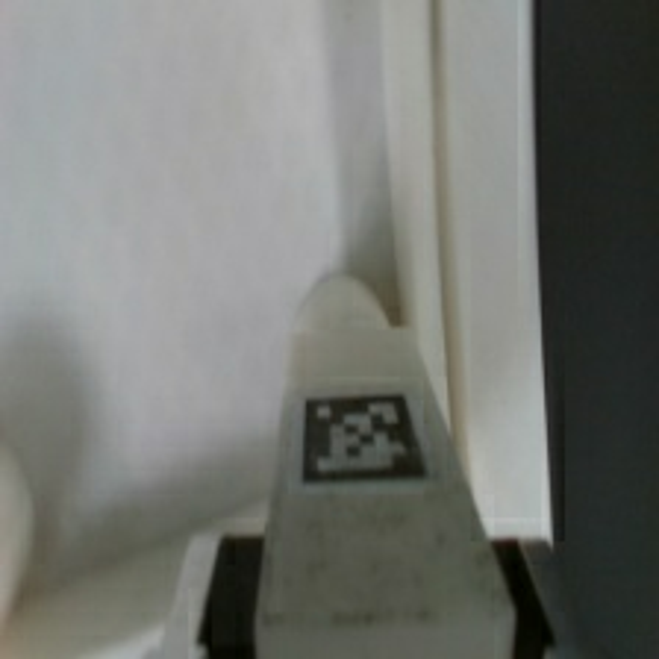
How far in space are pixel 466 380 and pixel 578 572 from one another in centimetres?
8.1

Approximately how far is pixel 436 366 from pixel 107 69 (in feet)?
0.319

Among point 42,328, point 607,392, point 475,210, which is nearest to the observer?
point 475,210

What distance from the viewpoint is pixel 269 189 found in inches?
5.20

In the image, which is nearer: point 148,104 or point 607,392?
point 148,104

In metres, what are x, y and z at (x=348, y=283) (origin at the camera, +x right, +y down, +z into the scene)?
(0.004, -0.007, 0.134)

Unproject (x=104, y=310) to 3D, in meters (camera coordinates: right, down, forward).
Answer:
(-0.066, -0.002, 0.134)

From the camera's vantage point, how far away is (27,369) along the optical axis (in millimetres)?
135

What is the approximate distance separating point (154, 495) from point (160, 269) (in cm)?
4.1

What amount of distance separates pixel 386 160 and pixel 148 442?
0.086 m

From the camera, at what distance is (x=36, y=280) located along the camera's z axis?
0.131m

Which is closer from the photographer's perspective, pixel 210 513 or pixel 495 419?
pixel 495 419

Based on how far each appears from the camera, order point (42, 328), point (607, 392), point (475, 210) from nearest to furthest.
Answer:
point (475, 210)
point (42, 328)
point (607, 392)

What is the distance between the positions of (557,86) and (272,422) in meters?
0.101

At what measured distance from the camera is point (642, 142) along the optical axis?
141 millimetres

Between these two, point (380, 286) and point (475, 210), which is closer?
point (475, 210)

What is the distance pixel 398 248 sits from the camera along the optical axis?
0.133 metres

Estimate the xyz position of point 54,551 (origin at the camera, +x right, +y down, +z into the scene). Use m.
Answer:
(-0.087, 0.040, 0.145)

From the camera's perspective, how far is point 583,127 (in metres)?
0.138

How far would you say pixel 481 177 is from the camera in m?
0.109

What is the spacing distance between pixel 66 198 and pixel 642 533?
19.6cm

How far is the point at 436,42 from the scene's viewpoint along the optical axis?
10.4 centimetres

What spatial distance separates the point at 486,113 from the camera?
10.6 cm
